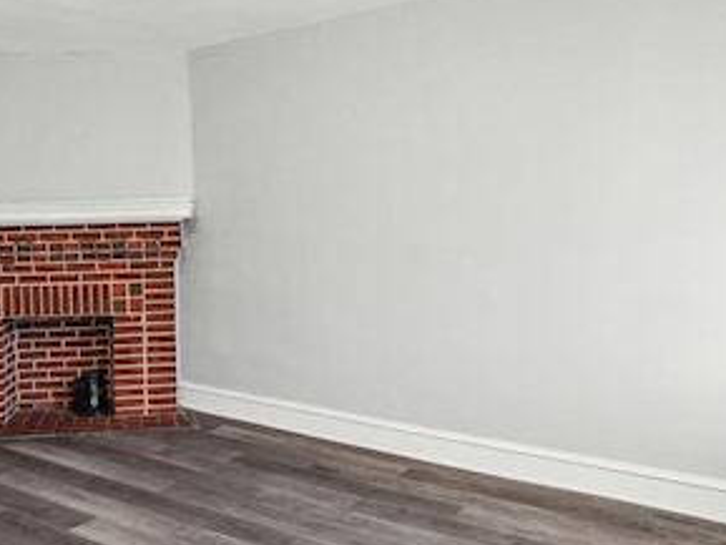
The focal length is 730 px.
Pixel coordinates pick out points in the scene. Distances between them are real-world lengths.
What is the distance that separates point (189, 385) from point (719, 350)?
289cm

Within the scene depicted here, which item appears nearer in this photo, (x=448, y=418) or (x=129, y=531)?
(x=129, y=531)

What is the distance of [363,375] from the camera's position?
163 inches

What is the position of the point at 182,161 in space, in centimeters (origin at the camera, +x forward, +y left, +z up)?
(459, 119, 72)

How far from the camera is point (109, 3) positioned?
3481mm

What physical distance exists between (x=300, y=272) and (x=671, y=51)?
6.82ft

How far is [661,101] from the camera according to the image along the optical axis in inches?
133

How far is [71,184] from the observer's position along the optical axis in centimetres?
435

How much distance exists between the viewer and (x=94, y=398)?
4.45 m

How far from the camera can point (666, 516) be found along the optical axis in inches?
135

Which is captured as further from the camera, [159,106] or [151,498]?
[159,106]

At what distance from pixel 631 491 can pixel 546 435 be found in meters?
0.39

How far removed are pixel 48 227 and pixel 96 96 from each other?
910mm

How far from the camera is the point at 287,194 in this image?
4277 mm

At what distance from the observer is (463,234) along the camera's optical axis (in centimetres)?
381

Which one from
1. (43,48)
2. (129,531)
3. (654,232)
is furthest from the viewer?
(43,48)

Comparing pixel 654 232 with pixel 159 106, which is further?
pixel 159 106

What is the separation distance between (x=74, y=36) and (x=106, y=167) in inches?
33.4

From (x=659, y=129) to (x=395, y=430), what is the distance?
1.91 meters

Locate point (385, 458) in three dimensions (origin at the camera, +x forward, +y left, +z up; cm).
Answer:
(397, -8, -96)

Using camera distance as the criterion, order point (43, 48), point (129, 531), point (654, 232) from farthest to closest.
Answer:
point (43, 48)
point (654, 232)
point (129, 531)

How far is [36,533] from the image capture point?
274 cm

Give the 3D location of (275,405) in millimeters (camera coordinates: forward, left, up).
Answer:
(4398, 553, -794)
